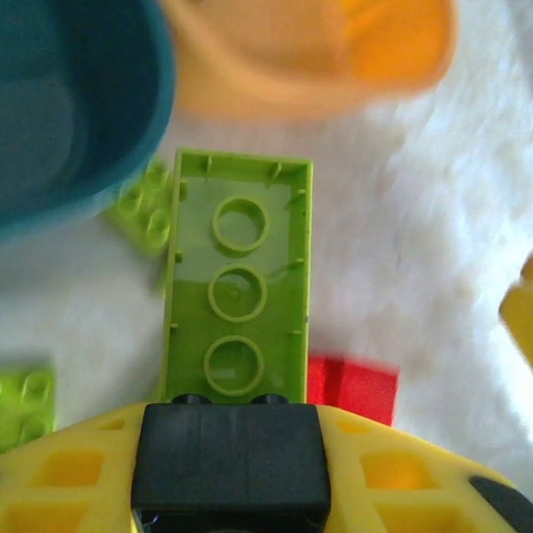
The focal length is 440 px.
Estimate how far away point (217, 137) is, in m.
0.218
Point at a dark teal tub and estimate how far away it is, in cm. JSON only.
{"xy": [118, 133], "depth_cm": 15.5}
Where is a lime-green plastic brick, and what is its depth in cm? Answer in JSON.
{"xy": [237, 289], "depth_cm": 10.1}
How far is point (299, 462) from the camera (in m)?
0.070
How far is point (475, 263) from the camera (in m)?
0.314
